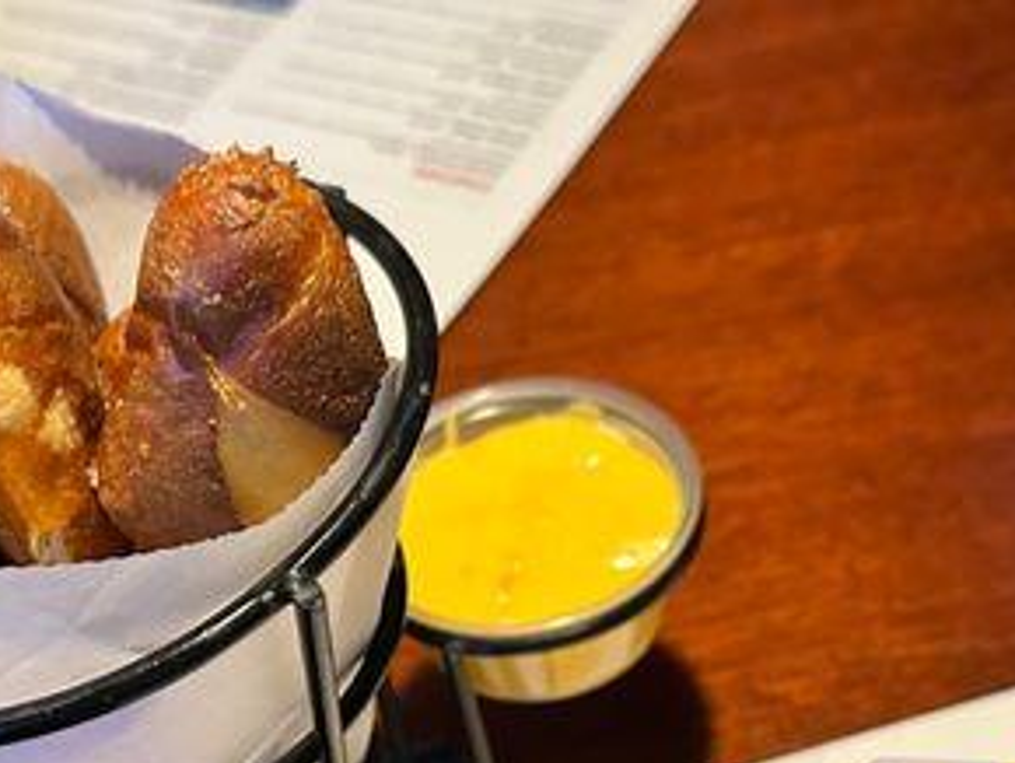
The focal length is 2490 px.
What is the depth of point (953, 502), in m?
0.50
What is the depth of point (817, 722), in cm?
47.3
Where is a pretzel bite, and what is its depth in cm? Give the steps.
Position in the image: (232, 355)
Edge pixels: (180, 540), (285, 166)
Size in the image = √((285 - 180)² + (540 - 166)²) = 388 px
Actual size ≈ 5.5 cm
Depth = focal length · actual size / size in the image = 2490 · 5.5 / 388 = 35.3 cm
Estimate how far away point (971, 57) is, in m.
0.59
